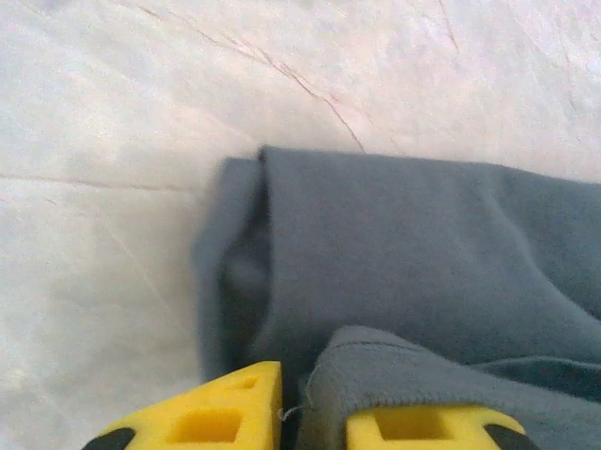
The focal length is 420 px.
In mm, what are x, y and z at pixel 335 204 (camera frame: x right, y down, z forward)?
(11, -6, 127)

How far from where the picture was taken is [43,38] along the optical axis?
0.342ft

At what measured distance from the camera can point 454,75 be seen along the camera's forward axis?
0.483 ft

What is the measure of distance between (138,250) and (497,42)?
0.14 meters

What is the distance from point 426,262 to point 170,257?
79mm

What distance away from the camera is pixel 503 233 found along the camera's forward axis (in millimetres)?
144

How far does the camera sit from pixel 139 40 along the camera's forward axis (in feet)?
0.37

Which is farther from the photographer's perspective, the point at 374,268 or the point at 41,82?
the point at 374,268

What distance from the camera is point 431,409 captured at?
0.227 ft

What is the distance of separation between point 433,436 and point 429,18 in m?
0.13

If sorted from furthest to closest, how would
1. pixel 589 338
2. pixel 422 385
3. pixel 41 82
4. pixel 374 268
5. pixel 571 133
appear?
pixel 571 133 > pixel 589 338 > pixel 374 268 > pixel 41 82 > pixel 422 385

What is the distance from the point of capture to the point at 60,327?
11.0cm

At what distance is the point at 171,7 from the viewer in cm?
11.4

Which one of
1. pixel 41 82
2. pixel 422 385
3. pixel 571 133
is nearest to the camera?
pixel 422 385

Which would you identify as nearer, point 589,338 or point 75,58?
point 75,58

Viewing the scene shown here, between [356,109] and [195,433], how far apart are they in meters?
0.10

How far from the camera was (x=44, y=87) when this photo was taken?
0.345ft

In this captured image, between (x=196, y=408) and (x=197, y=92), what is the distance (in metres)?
0.08

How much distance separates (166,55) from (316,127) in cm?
4.8

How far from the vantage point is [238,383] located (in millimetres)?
79

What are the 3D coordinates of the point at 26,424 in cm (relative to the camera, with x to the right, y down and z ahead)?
(-7.2, 5.3, 10.9)

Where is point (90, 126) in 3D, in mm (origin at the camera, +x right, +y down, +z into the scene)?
(-55, -26, 109)

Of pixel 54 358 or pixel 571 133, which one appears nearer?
pixel 54 358
